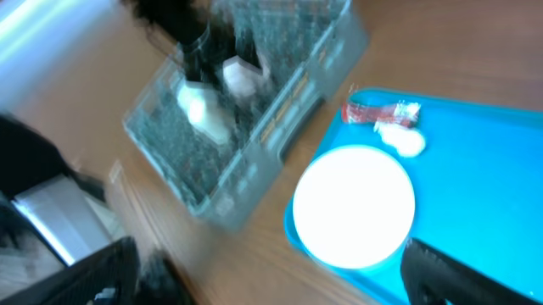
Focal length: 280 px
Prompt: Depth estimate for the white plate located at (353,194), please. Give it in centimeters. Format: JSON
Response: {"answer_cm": 43.9}

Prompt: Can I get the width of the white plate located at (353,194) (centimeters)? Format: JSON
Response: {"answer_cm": 18.5}

